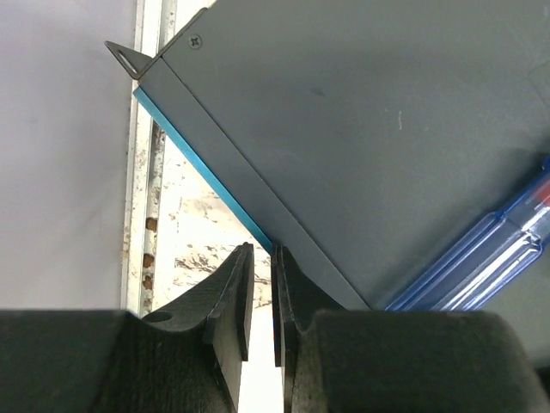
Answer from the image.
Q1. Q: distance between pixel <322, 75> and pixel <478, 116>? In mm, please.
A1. approx 61mm

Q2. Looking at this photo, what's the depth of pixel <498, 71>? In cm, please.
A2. That's 12.3cm.

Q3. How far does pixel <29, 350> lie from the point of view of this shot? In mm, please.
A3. 32mm from the camera.

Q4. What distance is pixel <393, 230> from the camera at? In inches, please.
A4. Approximately 5.5in.

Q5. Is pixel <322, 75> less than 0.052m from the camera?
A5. no

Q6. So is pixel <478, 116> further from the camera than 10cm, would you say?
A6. yes

